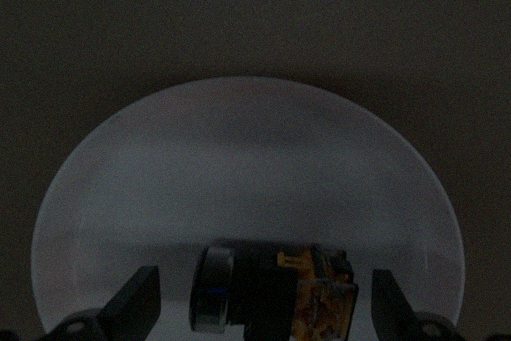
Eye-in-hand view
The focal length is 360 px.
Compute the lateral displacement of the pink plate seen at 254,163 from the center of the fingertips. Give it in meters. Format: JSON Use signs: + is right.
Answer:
{"right_m": -0.006}
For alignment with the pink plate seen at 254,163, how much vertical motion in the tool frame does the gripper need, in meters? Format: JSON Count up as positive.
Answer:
{"up_m": 0.052}
